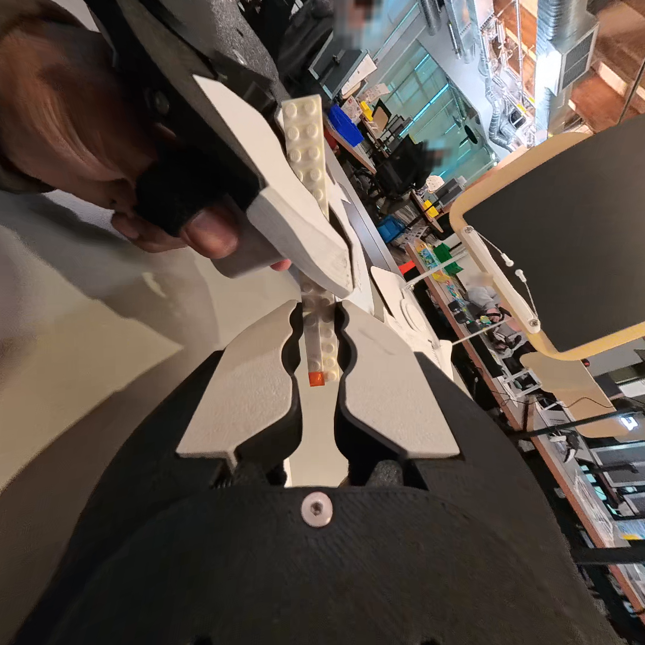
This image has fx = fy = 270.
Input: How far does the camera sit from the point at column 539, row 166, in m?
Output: approximately 0.458 meters
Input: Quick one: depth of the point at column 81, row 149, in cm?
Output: approximately 10.7 centimeters
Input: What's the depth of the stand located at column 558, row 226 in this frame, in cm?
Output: approximately 44.0 centimeters
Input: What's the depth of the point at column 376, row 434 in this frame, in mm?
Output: approximately 67 millimeters
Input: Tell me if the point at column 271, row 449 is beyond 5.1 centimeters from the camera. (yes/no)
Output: yes
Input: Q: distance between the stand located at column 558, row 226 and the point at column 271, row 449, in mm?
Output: approximately 574 millimeters
